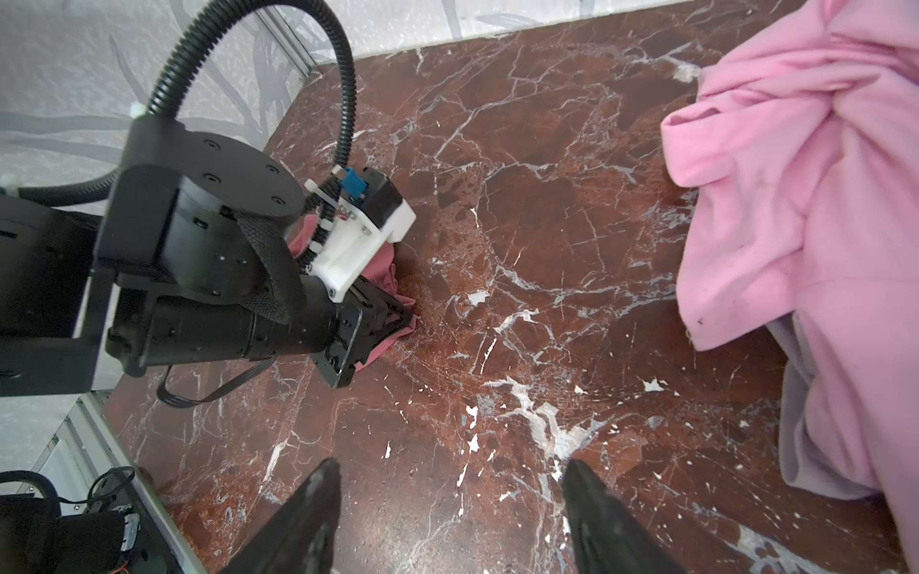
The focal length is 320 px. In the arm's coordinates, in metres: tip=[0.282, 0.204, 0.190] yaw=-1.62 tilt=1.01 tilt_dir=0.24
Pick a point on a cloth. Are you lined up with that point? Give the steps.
Cloth: pixel (792, 142)
Spot straight below the gripper: (545, 470)
Gap right in the image ≈ 0.180 m
Gap up in the image ≈ 0.162 m
Image right, in the arm's axes = (cos(yaw), sin(yaw)) = (cos(-1.62), sin(-1.62)) = (-0.049, -0.999)
Image up, in the arm's axes = (-sin(yaw), cos(yaw)) = (0.999, -0.049)
Move = gap right · image right + gap up · image up = 0.180 · (-0.049, -0.999) + 0.162 · (0.999, -0.049) = (0.153, -0.188) m
Goal = tip + move = (0.282, 0.204) + (0.153, -0.188) = (0.435, 0.016) m
Distance to move = √(0.153² + (-0.188)²) = 0.242 m
Lined up (within 0.02 m)? 0.242 ≥ 0.02, so no
